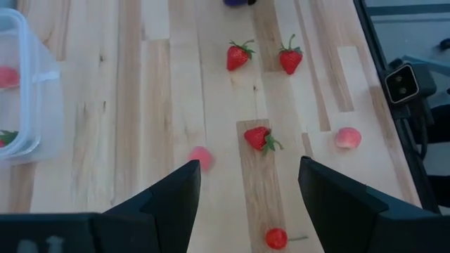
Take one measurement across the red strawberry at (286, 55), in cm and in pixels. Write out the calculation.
Real size ≈ 3.2 cm
Endpoints: (279, 59), (300, 50)
Size in the image = sqrt((300 - 279)^2 + (59 - 50)^2) = 23 px
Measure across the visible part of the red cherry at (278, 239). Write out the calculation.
Real size ≈ 2.6 cm
Endpoints: (265, 239), (287, 239)
Size in the image = 287 - 265 = 22 px
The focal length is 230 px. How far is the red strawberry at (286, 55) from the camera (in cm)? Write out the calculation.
Distance = focal length * real size / size in the image = 230 * 3.2 / 23 = 32.0 cm
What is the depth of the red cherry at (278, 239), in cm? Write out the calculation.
Distance = focal length * real size / size in the image = 230 * 2.6 / 22 = 27.2 cm
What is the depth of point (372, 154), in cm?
31.5
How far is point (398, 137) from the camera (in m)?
0.324
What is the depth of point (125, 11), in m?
0.367
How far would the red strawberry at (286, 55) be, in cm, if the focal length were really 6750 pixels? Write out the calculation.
Distance = focal length * real size / size in the image = 6750 * 3.2 / 23 = 939.1 cm
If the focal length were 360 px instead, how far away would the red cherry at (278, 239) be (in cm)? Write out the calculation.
Distance = focal length * real size / size in the image = 360 * 2.6 / 22 = 42.5 cm
